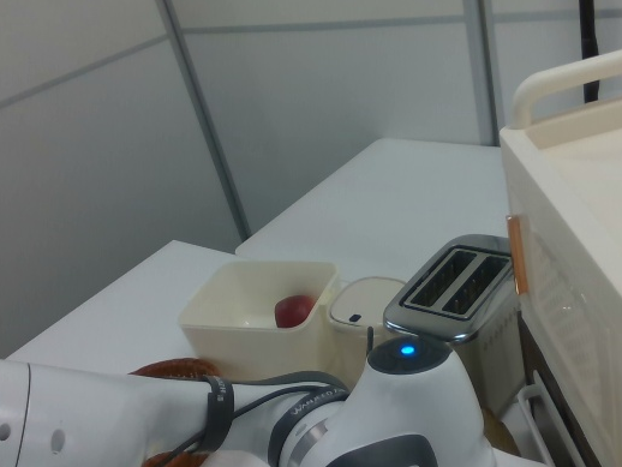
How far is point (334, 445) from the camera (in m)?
0.571
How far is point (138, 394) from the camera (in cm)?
52.1
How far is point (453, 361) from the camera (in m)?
0.592
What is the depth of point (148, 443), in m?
0.516
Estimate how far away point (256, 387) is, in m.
0.655
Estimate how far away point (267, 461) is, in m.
0.651
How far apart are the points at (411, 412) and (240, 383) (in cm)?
16.6
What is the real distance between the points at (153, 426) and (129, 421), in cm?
4.5
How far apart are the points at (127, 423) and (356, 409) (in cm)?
18.0
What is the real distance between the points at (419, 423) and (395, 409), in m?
0.023
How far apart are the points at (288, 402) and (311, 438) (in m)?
0.061
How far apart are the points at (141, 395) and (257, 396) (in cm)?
14.1
